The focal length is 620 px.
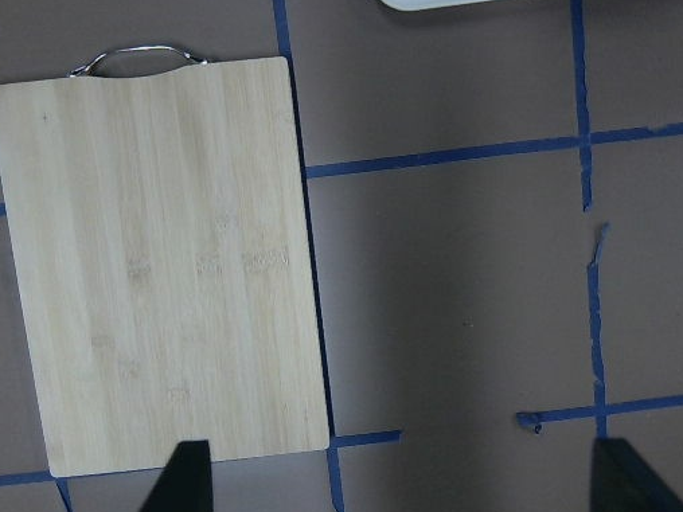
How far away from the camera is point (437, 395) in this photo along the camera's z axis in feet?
1.81

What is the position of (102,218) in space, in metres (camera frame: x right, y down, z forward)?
(-0.196, -0.031, 0.514)

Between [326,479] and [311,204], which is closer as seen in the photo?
[311,204]

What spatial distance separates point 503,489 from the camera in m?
0.57

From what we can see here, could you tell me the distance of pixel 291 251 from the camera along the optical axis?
52.1 centimetres

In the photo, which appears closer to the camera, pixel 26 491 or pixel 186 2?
pixel 186 2

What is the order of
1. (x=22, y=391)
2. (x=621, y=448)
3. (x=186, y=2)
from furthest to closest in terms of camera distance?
(x=22, y=391) → (x=186, y=2) → (x=621, y=448)

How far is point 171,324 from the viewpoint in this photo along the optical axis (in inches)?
20.82

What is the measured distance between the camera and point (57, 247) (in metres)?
0.52

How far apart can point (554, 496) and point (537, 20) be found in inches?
16.33

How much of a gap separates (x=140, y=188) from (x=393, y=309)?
23.4cm

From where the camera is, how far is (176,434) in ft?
1.78

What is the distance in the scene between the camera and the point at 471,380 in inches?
21.61

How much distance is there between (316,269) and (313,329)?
52mm

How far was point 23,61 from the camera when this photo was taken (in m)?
0.50

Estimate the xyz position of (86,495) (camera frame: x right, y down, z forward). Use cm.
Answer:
(-22.5, 21.1, 56.1)

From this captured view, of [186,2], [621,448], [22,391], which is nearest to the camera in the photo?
[621,448]

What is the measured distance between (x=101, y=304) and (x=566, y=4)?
45.6 centimetres

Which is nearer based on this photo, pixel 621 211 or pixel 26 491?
pixel 621 211

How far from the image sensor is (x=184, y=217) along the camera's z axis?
1.688 feet

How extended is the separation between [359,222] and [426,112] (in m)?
0.11

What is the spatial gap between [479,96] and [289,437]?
1.089 feet

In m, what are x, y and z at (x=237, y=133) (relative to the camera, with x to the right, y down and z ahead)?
(-0.085, -0.100, 0.505)
